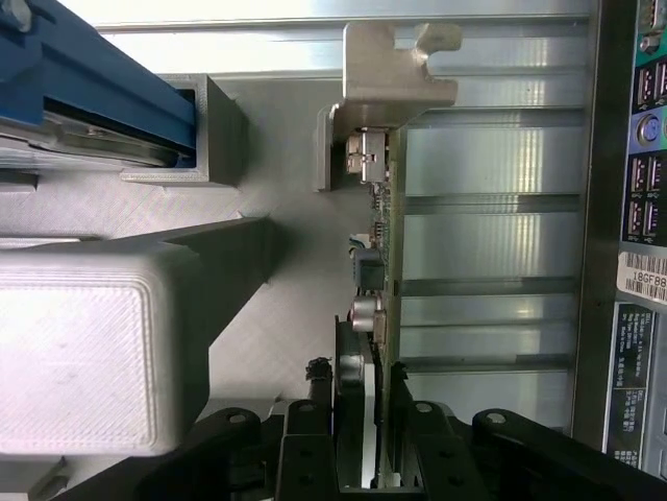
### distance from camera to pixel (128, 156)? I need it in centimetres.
around 12.3 cm

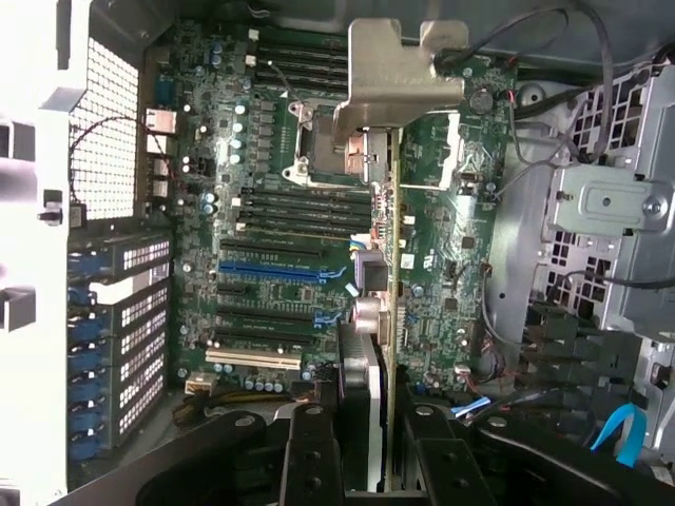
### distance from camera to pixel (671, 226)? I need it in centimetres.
around 30.1 cm

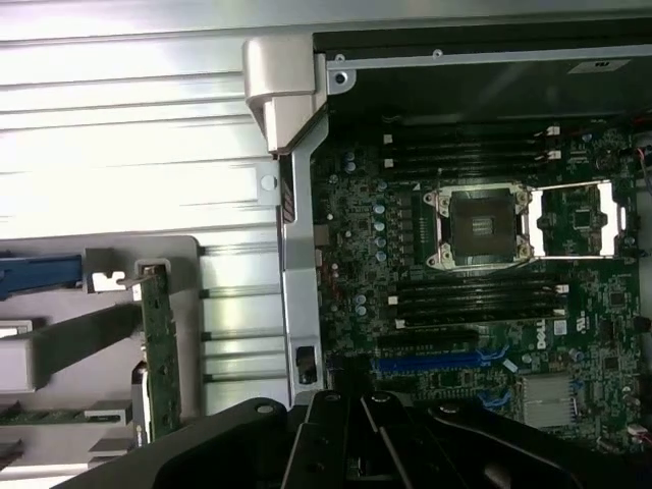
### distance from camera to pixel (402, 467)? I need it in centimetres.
around 7.6 cm

